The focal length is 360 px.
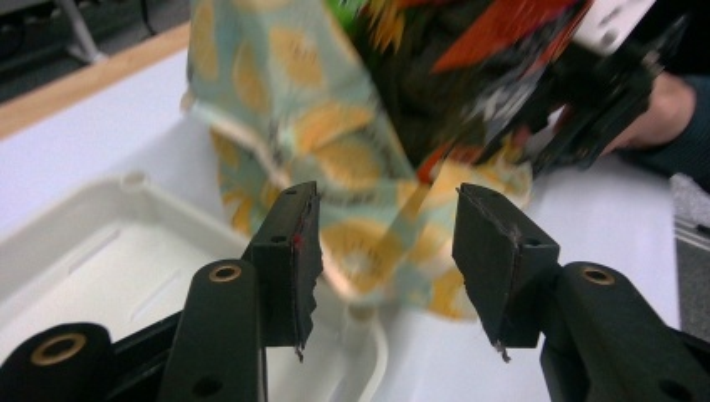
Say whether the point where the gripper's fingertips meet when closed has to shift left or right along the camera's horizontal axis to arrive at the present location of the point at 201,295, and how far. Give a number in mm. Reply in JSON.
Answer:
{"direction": "left", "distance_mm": 37}

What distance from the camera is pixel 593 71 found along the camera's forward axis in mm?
242

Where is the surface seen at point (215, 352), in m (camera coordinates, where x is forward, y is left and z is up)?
(0.053, 0.020, -0.022)

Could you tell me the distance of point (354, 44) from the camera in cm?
18.0

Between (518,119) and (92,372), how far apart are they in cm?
29.8

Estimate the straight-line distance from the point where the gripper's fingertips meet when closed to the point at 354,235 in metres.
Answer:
0.069

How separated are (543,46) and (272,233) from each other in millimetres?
143

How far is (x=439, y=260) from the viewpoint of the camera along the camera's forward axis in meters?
0.143

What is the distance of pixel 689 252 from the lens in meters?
1.010

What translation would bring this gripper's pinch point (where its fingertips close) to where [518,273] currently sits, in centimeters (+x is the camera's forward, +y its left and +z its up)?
(-3.7, -2.4, -1.3)

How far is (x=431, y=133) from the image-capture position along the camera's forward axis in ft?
0.601

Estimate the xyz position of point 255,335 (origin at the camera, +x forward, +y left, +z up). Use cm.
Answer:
(5.6, 1.5, -2.1)

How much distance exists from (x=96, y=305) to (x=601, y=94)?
1.128 feet

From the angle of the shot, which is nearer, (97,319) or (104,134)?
(97,319)

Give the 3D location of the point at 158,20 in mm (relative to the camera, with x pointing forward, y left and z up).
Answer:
(1793, 979, 899)

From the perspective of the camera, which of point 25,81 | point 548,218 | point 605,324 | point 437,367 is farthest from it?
point 25,81

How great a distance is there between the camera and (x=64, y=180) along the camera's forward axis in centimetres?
27.3

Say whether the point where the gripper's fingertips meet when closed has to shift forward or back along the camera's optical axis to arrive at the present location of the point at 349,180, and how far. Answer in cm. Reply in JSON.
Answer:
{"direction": "forward", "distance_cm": 7.2}

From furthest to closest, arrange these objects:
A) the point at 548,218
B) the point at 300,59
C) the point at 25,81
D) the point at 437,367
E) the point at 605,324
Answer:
1. the point at 25,81
2. the point at 548,218
3. the point at 437,367
4. the point at 300,59
5. the point at 605,324

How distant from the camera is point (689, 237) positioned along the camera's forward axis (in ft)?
3.424

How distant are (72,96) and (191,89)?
0.286m

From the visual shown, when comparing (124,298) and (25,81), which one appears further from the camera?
(25,81)

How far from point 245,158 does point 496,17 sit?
145mm

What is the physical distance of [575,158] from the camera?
0.828 ft

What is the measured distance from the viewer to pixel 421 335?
213mm

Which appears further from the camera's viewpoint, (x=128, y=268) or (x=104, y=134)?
(x=104, y=134)

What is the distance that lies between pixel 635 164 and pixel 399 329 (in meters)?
0.278
